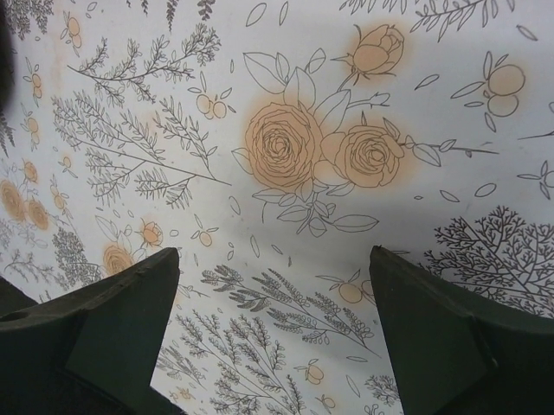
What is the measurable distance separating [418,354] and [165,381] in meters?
0.242

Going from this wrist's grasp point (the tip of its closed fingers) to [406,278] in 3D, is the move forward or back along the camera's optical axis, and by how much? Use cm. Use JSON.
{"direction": "back", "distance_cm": 4.3}

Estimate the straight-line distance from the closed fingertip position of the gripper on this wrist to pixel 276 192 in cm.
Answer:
3.4

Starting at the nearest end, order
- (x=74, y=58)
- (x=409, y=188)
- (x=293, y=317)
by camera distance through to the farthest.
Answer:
(x=409, y=188), (x=293, y=317), (x=74, y=58)

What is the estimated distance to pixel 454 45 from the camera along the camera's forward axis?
0.376ft

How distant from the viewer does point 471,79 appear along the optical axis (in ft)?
0.378

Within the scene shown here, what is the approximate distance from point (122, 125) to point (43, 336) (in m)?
0.170

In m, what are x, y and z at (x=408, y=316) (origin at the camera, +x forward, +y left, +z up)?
(0.105, -0.041, -0.033)

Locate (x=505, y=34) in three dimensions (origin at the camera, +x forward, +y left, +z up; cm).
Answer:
(10.7, -7.3, 5.7)

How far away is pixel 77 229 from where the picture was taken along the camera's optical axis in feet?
0.885

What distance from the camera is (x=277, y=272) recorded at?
0.183 metres

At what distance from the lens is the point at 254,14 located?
0.145 m

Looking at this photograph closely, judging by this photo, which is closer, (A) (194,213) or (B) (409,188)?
(B) (409,188)

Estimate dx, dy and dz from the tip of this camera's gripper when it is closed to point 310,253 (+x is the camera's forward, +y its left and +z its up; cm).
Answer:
(2.0, -1.8, -0.2)

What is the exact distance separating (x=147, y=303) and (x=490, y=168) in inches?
5.04

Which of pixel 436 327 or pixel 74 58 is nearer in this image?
pixel 436 327

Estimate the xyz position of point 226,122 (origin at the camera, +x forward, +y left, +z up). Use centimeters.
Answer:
(16.9, 2.5, 4.4)

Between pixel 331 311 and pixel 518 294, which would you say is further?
pixel 331 311

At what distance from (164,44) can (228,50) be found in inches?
1.60

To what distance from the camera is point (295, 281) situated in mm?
179

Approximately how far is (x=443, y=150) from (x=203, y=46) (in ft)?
0.387

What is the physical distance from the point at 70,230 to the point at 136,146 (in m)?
0.121

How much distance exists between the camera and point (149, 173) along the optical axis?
20.8 centimetres

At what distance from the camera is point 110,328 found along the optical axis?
0.288 ft

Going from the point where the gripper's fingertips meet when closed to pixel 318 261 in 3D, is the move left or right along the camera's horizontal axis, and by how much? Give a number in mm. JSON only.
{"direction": "right", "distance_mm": 22}

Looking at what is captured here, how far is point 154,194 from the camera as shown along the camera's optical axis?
0.212 metres

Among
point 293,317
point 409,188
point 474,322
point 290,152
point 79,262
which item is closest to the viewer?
point 474,322
